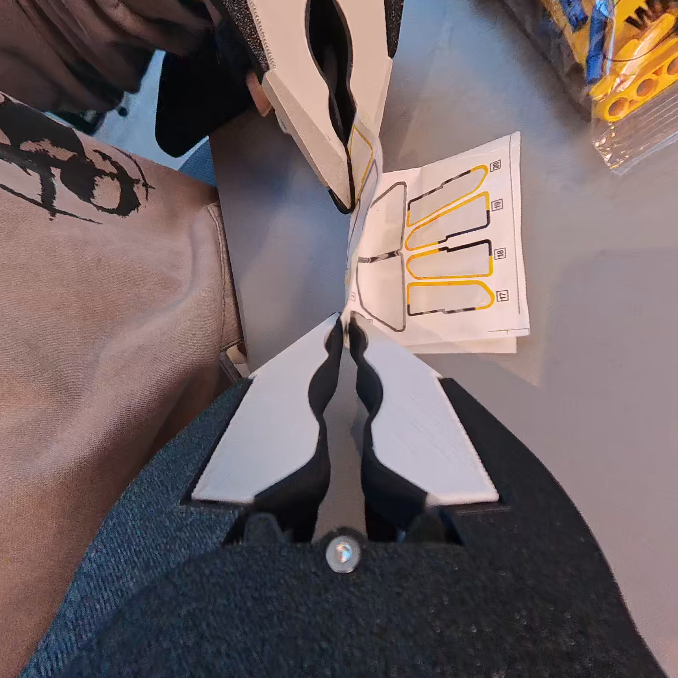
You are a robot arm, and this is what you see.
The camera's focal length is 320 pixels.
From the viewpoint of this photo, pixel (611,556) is 0.100 m away.
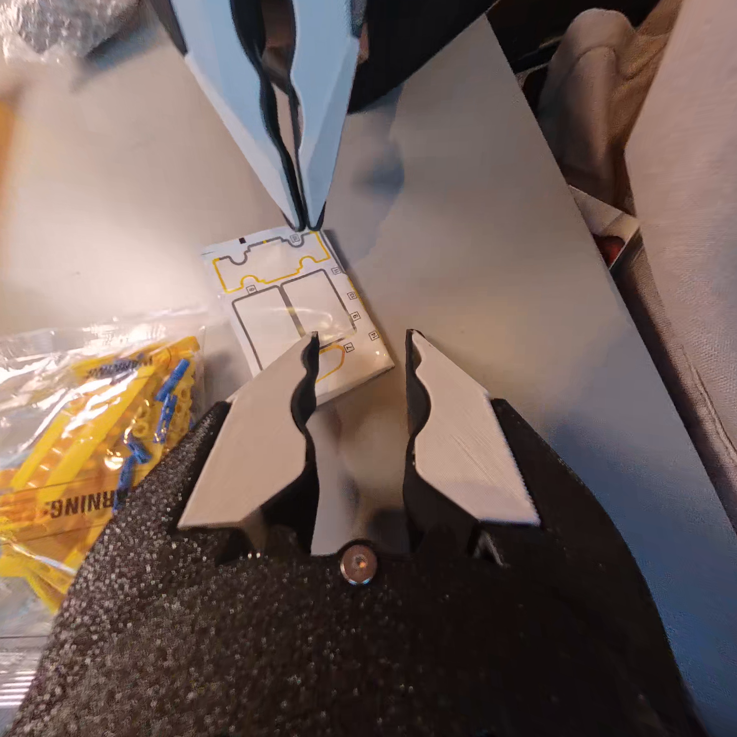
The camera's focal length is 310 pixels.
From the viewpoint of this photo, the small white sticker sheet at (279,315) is 0.176 m away.
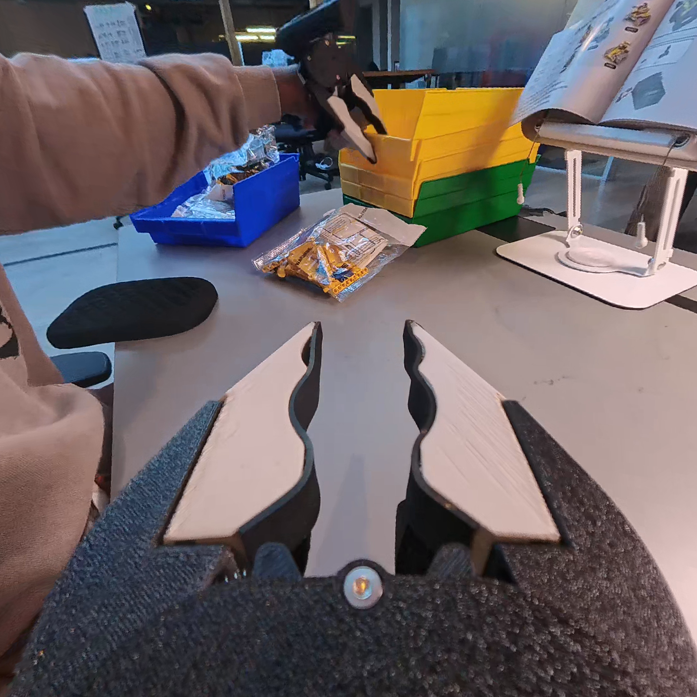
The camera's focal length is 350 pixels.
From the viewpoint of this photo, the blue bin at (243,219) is 0.605 m away.
